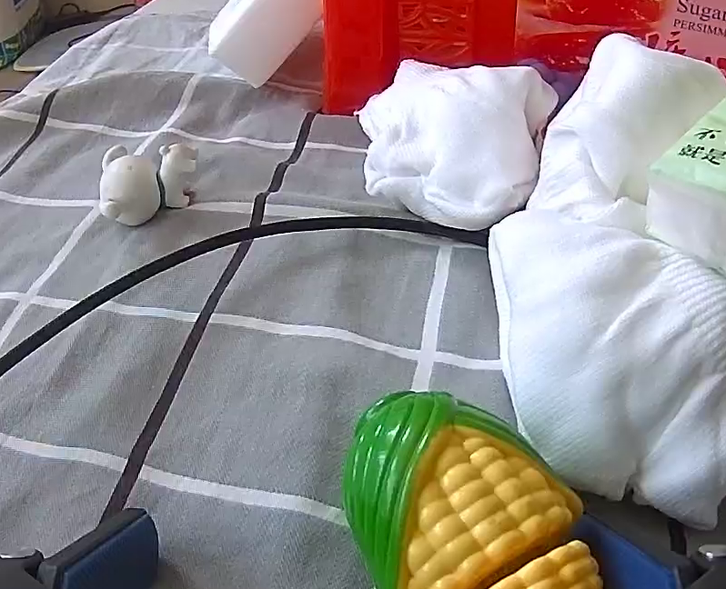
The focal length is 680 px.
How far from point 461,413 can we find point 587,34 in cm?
20.6

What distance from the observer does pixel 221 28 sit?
1.014 ft

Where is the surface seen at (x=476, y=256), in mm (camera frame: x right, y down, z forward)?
(38, -13, 227)

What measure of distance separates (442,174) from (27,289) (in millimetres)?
150

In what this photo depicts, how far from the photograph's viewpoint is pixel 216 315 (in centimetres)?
20.7

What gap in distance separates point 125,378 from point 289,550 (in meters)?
0.07

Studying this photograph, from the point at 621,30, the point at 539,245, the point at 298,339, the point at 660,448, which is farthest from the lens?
the point at 621,30

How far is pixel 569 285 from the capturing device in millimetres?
152

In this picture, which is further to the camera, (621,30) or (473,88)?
(621,30)

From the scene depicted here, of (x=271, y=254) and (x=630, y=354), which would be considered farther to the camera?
(x=271, y=254)

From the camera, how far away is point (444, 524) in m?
0.12

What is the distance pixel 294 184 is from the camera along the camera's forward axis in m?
0.26

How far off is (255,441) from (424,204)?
101 mm

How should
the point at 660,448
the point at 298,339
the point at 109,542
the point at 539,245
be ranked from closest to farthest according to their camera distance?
the point at 109,542 → the point at 660,448 → the point at 539,245 → the point at 298,339

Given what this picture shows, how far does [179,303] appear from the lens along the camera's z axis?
0.21 meters

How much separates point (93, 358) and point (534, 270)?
0.13m

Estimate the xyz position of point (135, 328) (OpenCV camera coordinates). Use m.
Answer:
(-0.071, 0.010, 0.205)

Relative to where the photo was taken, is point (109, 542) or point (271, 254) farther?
point (271, 254)

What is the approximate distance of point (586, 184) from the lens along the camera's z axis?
16.5 centimetres

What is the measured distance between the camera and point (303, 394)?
182 mm

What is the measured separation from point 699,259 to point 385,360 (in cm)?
9.0

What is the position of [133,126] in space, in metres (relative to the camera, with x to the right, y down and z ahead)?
(-0.110, -0.082, 0.308)

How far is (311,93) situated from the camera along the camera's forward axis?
1.063 ft
